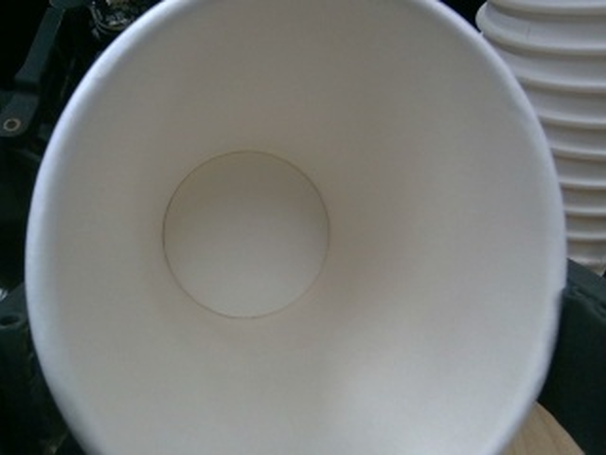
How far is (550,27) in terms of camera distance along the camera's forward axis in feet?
0.45

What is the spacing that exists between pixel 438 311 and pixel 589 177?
10.5 centimetres

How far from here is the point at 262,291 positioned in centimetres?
12.8

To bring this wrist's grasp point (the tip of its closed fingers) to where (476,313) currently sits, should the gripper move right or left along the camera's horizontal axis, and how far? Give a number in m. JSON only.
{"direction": "right", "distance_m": 0.035}

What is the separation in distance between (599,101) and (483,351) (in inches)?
4.18

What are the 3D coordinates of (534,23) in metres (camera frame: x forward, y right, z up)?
(0.140, 0.075, 0.066)

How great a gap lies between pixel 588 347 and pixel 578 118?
0.338ft

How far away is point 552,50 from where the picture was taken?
136 mm

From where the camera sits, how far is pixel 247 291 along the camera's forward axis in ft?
0.42

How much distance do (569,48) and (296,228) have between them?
9.9 centimetres

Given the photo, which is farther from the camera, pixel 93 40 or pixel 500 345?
pixel 93 40

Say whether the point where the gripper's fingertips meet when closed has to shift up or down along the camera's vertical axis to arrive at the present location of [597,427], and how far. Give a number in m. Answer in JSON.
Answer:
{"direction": "down", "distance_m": 0.025}

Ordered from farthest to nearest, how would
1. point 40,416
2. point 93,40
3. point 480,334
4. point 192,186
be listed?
point 93,40, point 192,186, point 480,334, point 40,416

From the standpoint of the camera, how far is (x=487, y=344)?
0.260 ft

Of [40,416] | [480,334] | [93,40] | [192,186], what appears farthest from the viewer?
[93,40]

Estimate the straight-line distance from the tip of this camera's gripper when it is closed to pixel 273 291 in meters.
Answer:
0.02

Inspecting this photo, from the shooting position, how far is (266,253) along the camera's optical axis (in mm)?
128

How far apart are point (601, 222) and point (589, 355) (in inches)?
4.81

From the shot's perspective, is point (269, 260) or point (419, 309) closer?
point (419, 309)

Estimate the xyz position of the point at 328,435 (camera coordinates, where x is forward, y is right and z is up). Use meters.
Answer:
(0.082, 0.005, -0.041)

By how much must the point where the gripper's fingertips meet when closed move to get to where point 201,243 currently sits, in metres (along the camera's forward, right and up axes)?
(0.009, -0.029, 0.002)

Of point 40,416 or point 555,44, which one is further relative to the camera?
point 555,44

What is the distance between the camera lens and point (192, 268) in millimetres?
122

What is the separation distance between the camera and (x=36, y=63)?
130 millimetres

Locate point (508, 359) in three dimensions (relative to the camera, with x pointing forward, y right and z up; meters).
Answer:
(0.075, 0.036, -0.023)

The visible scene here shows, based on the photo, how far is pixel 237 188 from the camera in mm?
120

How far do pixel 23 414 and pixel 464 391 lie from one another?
0.07m
